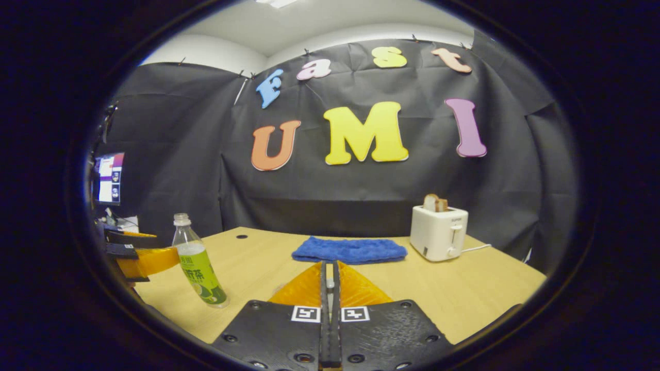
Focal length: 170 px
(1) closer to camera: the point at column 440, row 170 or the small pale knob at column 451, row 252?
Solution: Should be the small pale knob at column 451, row 252.
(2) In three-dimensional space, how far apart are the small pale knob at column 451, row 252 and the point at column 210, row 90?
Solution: Approximately 1673 millimetres.
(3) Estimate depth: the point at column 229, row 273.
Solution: Close to 326 millimetres.
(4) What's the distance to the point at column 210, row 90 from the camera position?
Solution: Around 770 millimetres.
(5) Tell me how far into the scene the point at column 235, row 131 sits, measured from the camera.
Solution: 913 millimetres, roughly.
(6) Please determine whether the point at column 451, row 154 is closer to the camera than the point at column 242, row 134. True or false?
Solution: true
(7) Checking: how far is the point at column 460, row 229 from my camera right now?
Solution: Approximately 329 millimetres.
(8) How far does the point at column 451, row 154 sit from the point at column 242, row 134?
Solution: ~1135 millimetres
